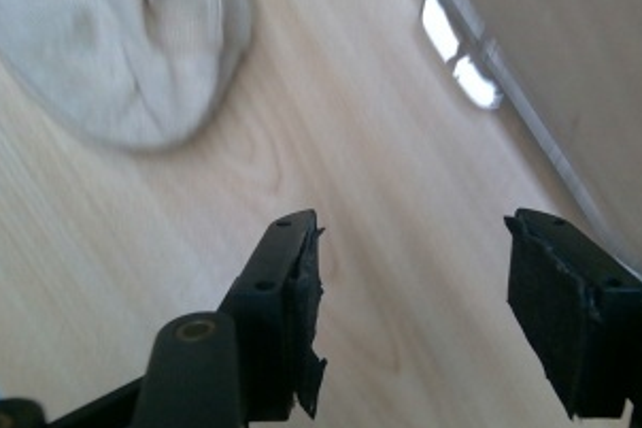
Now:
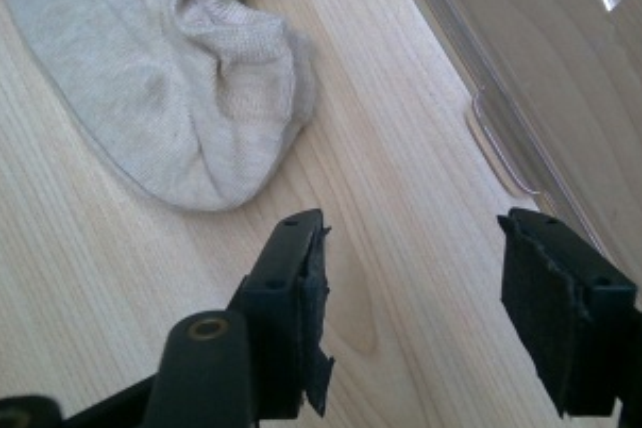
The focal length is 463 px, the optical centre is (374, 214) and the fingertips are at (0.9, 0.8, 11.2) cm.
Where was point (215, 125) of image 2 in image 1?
[149, 58]
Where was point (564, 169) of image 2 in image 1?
[520, 76]
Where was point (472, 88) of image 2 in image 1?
out of view
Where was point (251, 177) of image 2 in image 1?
[193, 111]
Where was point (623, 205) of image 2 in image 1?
[585, 112]
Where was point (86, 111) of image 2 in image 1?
[17, 54]
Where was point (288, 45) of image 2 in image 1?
out of view
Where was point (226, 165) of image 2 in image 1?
[165, 99]
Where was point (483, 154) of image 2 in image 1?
[433, 69]
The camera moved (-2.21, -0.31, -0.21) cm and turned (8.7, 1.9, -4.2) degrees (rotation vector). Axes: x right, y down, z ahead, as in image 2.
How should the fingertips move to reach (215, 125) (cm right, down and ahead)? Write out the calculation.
In image 1: (149, 58)
Lens distortion: small
Without the rotation = (149, 58) rotated by (-8.7, -1.9, 4.2) degrees = (149, 115)
Disparity in x = 149 − 215 = -66 px
Pixels from centre = 149 − 374 = -225 px
Depth = (focal length × move right − pixels from centre × move ahead) / disparity = (463 × (-2.21) − (-225) × (-0.21)) / (-66) = (-1023.23 − 47.25) / (-66) = -1070.48 / (-66) = 16.2 cm
Right of the camera = (x − centre x) × depth / focal length = (215 − 374) × 16.2 / 463 = -5.6 cm
Down from the camera = (y − centre y) × depth / focal length = (125 − 214) × 16.2 / 463 = -3.1 cm
Offset = (right, down, depth) − fingertips = (-5.6, -3.1, 16.2) − (0.9, 0.8, 11.2) = (-6.5, -3.9, 5.0) cm
Is that point where the fingertips would close? no
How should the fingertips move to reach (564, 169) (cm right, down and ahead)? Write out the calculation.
In image 1: (520, 76)
Lens distortion: small
Without the rotation = (520, 76) rotated by (-8.7, -1.9, 4.2) degrees = (506, 161)
Disparity in x = 506 − 564 = -58 px
Pixels from centre = 506 − 374 = 132 px
Depth = (focal length × move right − pixels from centre × move ahead) / disparity = (463 × (-2.21) − 132 × (-0.21)) / (-58) = (-1023.23 − (-27.72)) / (-58) = -995.51 / (-58) = 17.2 cm
Right of the camera = (x − centre x) × depth / focal length = (564 − 374) × 17.2 / 463 = 7.1 cm
Down from the camera = (y − centre y) × depth / focal length = (169 − 214) × 17.2 / 463 = -1.7 cm
Offset = (right, down, depth) − fingertips = (7.1, -1.7, 17.2) − (0.9, 0.8, 11.2) = (6.2, -2.5, 6.0) cm
Is that point where the fingertips would close? no
